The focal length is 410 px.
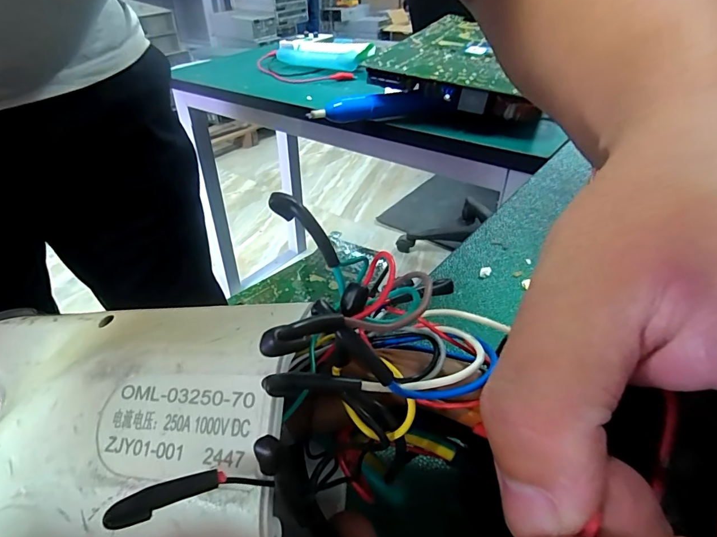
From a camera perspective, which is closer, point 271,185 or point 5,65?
point 5,65

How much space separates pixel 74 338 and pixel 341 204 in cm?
188.7

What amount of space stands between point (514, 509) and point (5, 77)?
1.383 feet

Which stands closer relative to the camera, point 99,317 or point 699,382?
point 699,382

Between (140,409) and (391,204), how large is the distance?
188.3 cm

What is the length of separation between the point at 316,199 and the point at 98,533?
1.984m

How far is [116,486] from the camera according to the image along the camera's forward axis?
3.66 inches

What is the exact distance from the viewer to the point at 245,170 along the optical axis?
2.624 metres

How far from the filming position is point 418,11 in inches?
36.77

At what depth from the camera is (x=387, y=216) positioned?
6.054 feet

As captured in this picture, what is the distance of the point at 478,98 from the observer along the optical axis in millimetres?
428

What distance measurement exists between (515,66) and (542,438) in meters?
0.200

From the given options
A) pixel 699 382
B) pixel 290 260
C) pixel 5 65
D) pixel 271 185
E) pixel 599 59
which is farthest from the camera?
pixel 271 185

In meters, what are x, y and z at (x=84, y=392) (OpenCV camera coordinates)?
(-0.076, 0.034, 0.107)

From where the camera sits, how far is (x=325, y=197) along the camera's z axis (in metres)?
2.020

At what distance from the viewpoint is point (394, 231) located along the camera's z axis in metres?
1.702

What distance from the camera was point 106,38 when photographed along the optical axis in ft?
1.311

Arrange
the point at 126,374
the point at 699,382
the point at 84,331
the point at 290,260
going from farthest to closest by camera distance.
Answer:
1. the point at 290,260
2. the point at 84,331
3. the point at 126,374
4. the point at 699,382

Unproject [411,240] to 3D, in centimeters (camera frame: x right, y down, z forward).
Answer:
(19.4, -11.1, 162.3)

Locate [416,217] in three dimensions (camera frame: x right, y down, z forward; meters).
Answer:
(0.231, -0.218, 1.771)

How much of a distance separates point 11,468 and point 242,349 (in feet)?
0.246

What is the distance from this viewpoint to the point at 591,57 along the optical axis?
16.3cm

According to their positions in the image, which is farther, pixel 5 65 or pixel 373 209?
pixel 373 209
